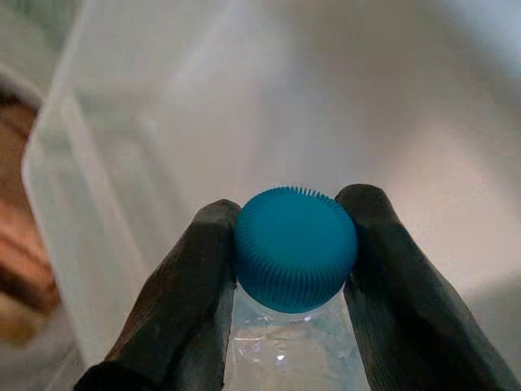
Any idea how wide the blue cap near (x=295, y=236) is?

2.7 centimeters

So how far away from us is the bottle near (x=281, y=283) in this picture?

7.2 centimeters

